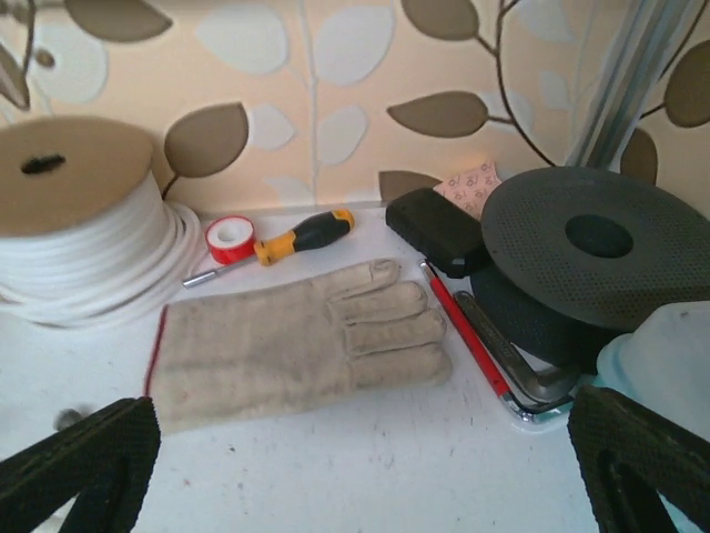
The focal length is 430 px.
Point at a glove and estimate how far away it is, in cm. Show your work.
Location: (286, 349)
Endpoints: (147, 375), (439, 315)
Apparent size = √((439 - 147)² + (375 - 315)²) = 298 px
True size ≈ 24.7 cm
Depth = focal length · true size / apparent size = 430 · 24.7 / 298 = 35.6 cm
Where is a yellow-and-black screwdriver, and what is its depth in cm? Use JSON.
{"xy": [322, 228], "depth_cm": 44.5}
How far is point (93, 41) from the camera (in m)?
0.389
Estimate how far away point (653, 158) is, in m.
0.433
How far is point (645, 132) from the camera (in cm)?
44.2
